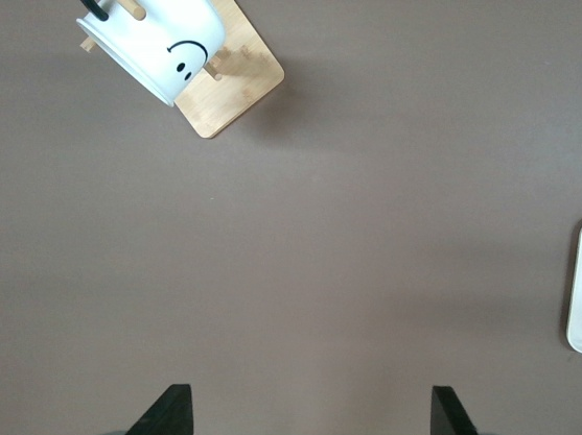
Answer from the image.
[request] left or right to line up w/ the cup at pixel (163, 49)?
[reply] Left.
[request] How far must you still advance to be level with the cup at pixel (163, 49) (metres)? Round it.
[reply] 0.19 m.
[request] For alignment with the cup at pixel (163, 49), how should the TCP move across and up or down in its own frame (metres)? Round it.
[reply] Left by 0.13 m, then up by 0.22 m.
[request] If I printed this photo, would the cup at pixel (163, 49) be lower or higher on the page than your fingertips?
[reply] Higher.
